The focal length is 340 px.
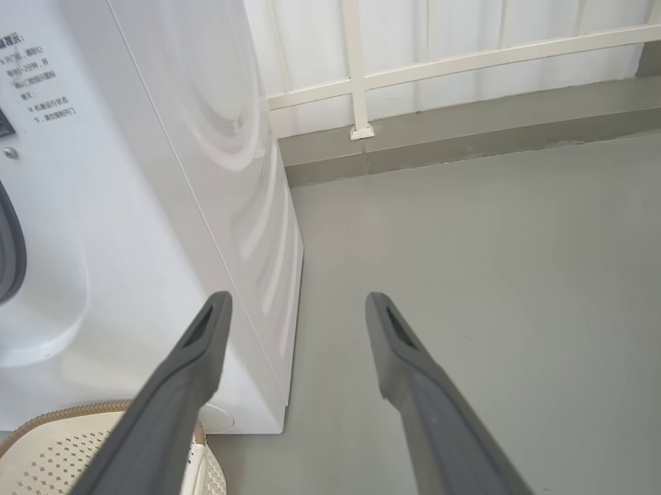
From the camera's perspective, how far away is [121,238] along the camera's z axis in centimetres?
21.0

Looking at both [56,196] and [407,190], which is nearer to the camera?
[56,196]

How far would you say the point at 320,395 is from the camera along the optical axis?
1.505ft

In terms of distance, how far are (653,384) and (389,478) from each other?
0.314 meters

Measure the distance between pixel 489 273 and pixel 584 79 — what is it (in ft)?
2.251

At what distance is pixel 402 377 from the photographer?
0.264ft

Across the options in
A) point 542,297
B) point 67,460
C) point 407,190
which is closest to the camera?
point 67,460

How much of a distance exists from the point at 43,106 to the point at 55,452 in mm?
430

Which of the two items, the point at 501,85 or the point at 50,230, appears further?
the point at 501,85

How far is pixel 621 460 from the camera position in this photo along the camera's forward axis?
360 mm

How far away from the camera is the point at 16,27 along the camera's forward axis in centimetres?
13.2

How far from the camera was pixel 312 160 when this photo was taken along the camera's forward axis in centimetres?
83.0

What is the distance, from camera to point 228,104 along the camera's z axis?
1.096 feet

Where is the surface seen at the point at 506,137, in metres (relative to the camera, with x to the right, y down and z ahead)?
(0.385, -0.245, 0.789)

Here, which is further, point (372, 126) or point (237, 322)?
point (372, 126)

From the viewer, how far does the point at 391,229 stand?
0.681m

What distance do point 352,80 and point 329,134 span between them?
0.154 metres

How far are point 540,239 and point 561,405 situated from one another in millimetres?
281

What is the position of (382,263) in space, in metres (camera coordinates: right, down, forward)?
(0.091, 0.028, 0.621)

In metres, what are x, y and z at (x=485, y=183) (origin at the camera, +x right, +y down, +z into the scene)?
(0.316, -0.133, 0.735)

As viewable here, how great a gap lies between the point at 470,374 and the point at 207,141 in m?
0.416

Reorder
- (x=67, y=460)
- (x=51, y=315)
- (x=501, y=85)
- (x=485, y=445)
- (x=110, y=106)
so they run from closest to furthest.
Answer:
(x=485, y=445), (x=110, y=106), (x=51, y=315), (x=67, y=460), (x=501, y=85)

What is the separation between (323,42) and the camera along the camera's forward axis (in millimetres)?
768
